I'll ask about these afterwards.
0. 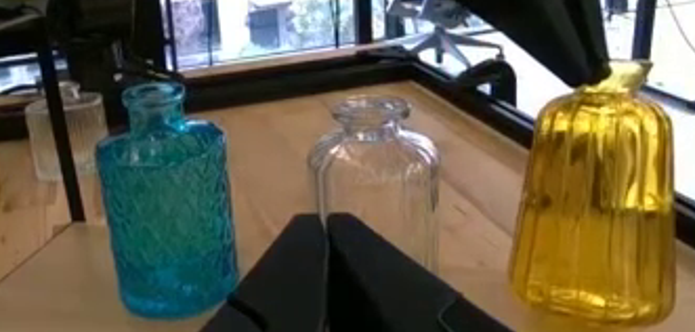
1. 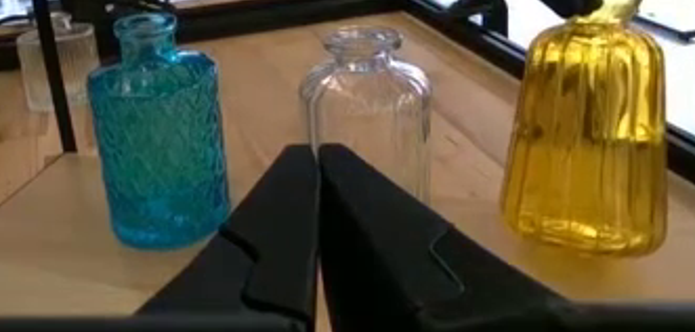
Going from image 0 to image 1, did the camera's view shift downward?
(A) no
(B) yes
(B)
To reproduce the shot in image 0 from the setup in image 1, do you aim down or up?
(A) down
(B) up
(B)
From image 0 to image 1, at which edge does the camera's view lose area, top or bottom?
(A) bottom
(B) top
(B)
